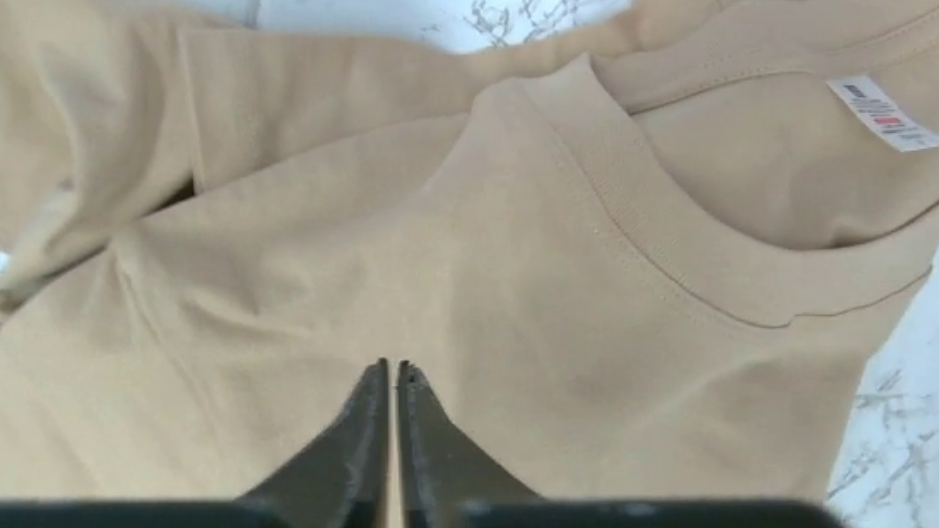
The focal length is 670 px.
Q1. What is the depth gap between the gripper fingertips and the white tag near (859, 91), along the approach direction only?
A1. Approx. 0.098 metres

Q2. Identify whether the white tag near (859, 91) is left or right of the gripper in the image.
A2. Right

